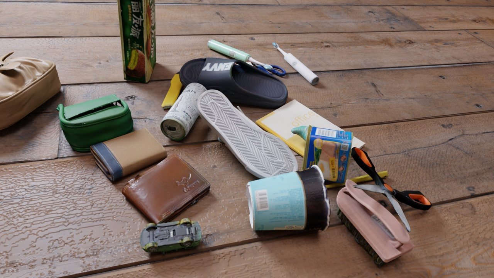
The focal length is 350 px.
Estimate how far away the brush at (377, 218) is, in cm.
59.5
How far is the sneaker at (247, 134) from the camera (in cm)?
70.9
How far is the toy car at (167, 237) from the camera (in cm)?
54.0
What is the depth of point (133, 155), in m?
0.652
